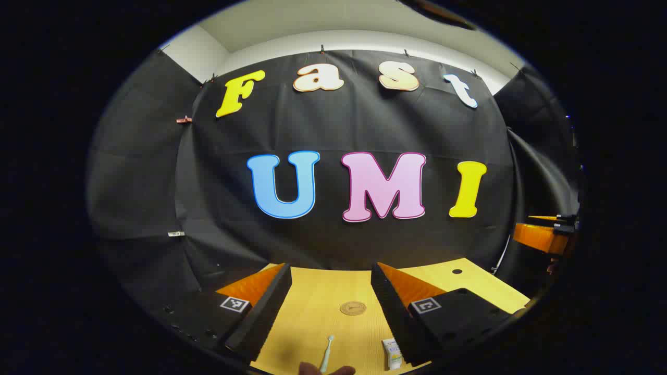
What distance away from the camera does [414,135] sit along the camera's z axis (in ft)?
2.023

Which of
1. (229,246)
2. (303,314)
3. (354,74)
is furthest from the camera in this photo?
(229,246)

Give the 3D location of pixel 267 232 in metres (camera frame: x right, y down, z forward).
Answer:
(-0.317, 0.217, 0.740)

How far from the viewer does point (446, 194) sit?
2.092 feet

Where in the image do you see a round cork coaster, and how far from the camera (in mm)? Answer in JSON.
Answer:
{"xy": [353, 308], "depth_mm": 448}

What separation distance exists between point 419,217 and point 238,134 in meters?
0.949

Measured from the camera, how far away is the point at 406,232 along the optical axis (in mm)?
686

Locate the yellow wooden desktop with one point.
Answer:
[312, 323]

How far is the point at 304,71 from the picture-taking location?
1.991 ft

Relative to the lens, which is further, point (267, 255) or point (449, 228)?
point (267, 255)

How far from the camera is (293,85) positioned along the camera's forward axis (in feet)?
2.053

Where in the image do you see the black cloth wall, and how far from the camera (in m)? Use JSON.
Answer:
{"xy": [333, 130], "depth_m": 0.644}

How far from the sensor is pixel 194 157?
2.173ft

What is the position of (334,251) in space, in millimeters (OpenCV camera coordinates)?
(7, 315, 741)

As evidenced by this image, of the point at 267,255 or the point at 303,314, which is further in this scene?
the point at 267,255

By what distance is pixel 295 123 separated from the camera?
2.130 ft

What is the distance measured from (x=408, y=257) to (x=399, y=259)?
0.145 ft

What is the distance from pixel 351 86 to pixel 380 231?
2.477 ft

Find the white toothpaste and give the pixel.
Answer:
[392, 353]

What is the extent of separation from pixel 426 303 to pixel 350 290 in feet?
2.064

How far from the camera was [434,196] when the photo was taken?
25.49 inches

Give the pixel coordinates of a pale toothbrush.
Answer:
(327, 353)
